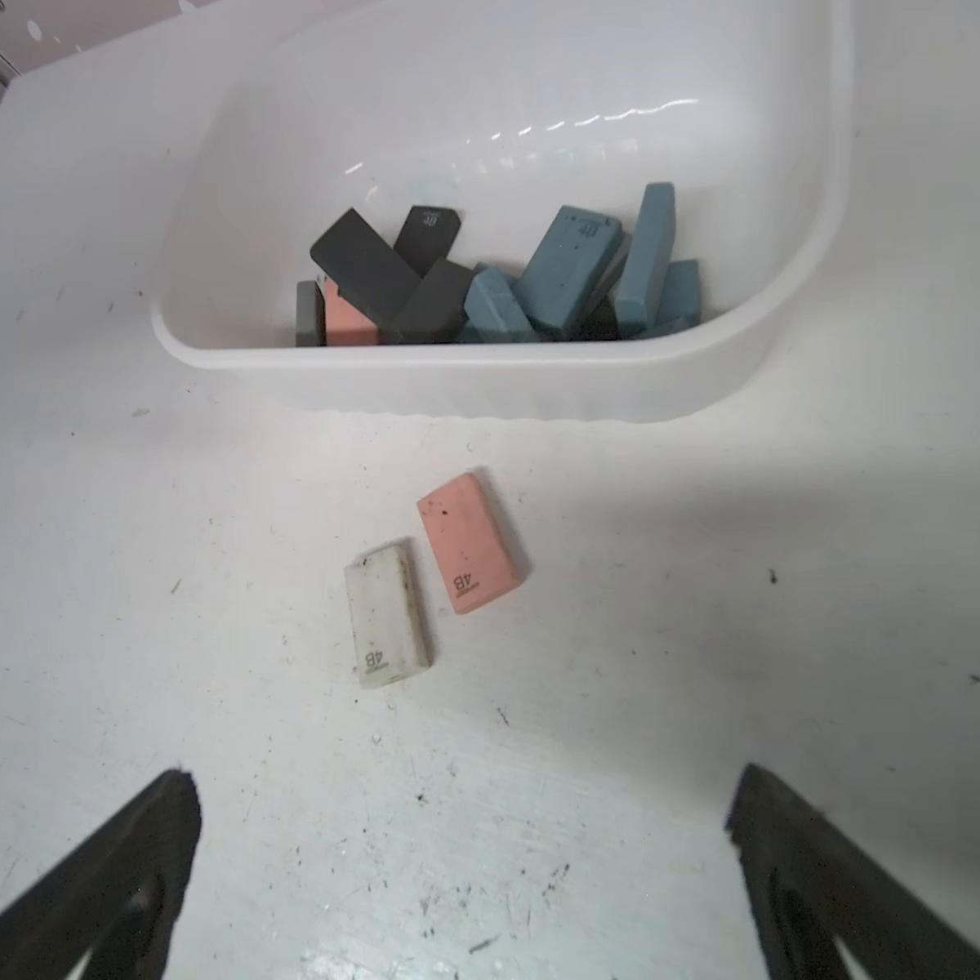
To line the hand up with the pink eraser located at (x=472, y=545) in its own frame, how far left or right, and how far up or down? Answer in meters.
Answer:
0.003 meters right, 0.020 meters down.
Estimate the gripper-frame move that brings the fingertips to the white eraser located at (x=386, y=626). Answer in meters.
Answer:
0.029 meters left, 0.047 meters down, 0.097 meters forward.
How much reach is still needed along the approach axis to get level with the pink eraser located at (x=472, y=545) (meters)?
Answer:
Approximately 0.108 meters.
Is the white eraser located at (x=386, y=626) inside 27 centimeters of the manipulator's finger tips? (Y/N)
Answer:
Y.
